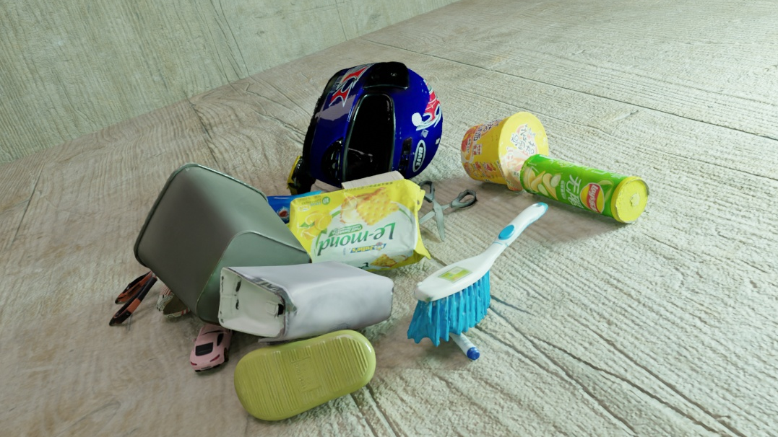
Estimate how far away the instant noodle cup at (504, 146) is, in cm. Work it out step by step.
Edges: (460, 153), (549, 153)
Physical span across the view ≈ 16.3 cm
Apparent span = 549 - 460 = 89 px
Focal length ≈ 660 px
Distance = focal length * physical span / apparent span = 660 * 16.3 / 89 = 120.9 cm
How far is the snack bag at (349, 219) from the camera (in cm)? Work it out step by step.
Edges: (287, 224), (423, 201)
Physical span across the view ≈ 23.0 cm
Apparent span = sqrt((423 - 287)^2 + (224 - 201)^2) = 138 px
Distance = focal length * physical span / apparent span = 660 * 23.0 / 138 = 110.0 cm
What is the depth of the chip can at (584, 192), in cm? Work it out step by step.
Edges: (520, 174), (646, 203)
Physical span across the view ≈ 21.0 cm
Apparent span = sqrt((646 - 520)^2 + (203 - 174)^2) = 129 px
Distance = focal length * physical span / apparent span = 660 * 21.0 / 129 = 107.4 cm
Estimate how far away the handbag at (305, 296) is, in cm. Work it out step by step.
Edges: (219, 305), (392, 298)
Physical span across the view ≈ 23.5 cm
Apparent span = sqrt((392 - 219)^2 + (305 - 298)^2) = 173 px
Distance = focal length * physical span / apparent span = 660 * 23.5 / 173 = 89.7 cm
